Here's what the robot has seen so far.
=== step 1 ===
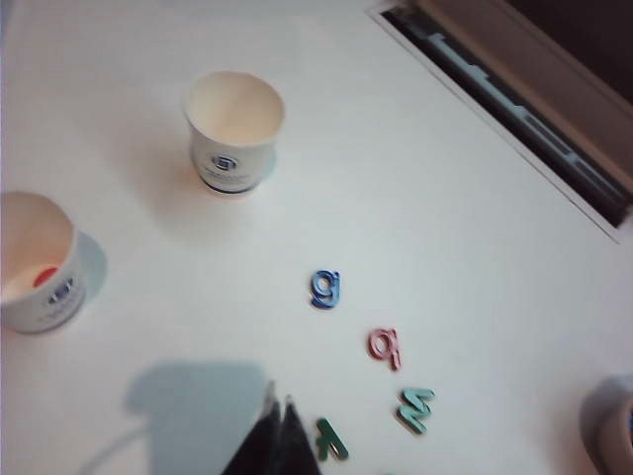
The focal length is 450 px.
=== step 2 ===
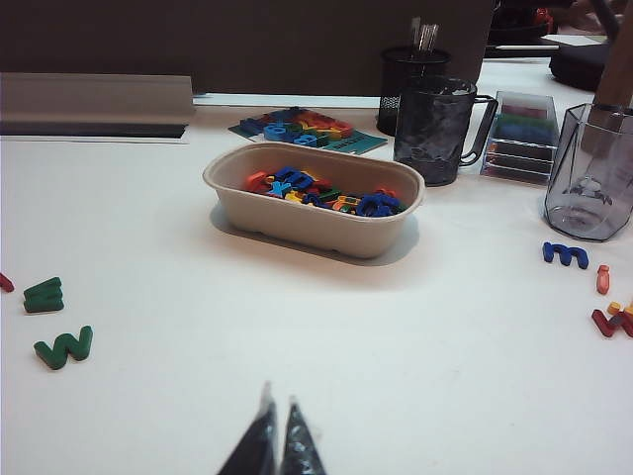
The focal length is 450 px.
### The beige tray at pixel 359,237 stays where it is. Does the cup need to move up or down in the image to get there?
down

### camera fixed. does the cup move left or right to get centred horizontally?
left

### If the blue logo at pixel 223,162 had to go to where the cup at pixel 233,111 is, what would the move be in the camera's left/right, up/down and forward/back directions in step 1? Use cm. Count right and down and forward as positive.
[0.1, -4.7, 3.4]

